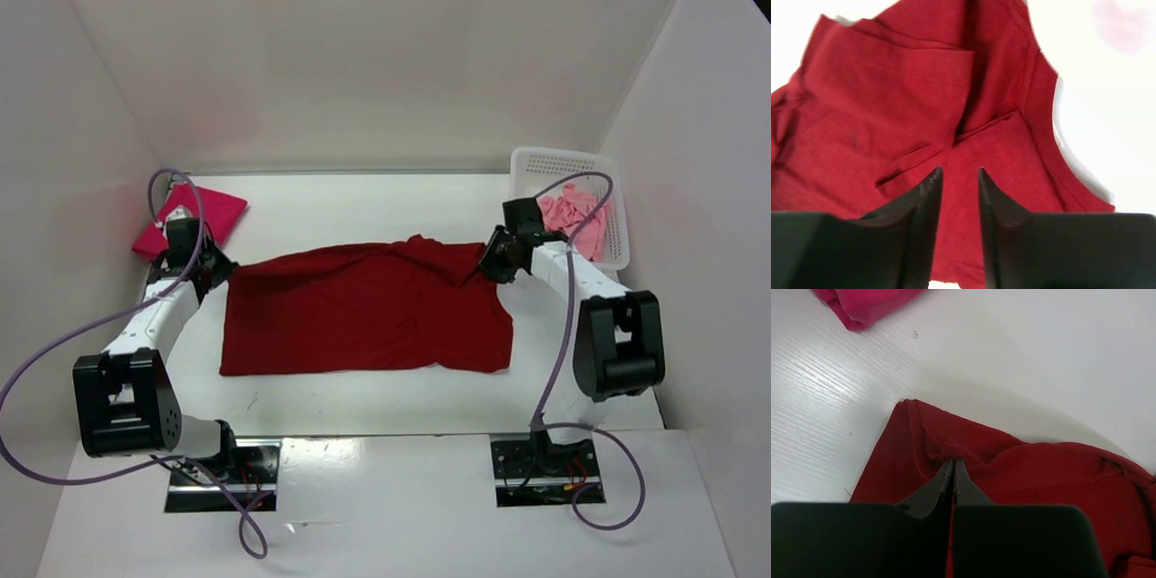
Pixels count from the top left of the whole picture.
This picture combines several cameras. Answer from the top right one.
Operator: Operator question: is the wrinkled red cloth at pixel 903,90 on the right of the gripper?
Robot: No
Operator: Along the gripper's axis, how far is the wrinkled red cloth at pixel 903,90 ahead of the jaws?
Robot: 8.6 centimetres
